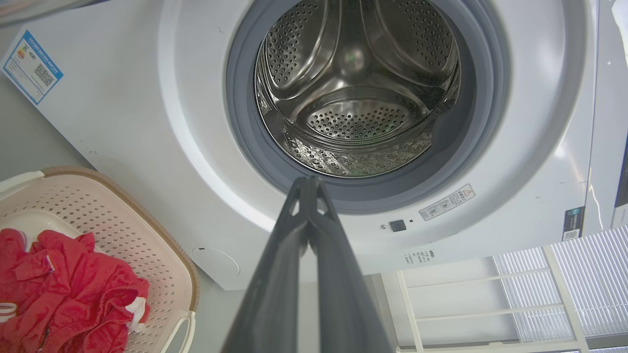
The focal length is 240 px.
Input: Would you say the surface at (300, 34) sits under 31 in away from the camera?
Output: Yes
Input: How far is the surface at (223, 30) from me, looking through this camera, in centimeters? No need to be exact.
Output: Maybe 28 cm.
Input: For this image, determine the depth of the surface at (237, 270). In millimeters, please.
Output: I'd say 539 mm.
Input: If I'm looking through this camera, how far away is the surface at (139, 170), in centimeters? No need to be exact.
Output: Depth: 41 cm.
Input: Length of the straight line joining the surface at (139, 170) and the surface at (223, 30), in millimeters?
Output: Roughly 287 mm in a straight line.
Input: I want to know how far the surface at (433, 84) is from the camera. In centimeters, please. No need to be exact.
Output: The surface at (433, 84) sits about 62 cm away.
